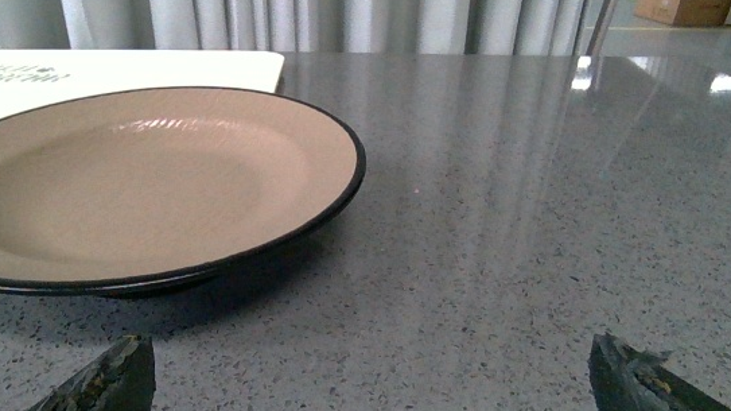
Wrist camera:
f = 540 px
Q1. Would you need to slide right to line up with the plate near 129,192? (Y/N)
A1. N

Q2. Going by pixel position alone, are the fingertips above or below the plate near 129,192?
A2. Below

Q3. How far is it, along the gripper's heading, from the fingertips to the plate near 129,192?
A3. Approx. 19.4 cm

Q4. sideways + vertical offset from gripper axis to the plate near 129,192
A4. Left by 11.3 cm, down by 6.3 cm

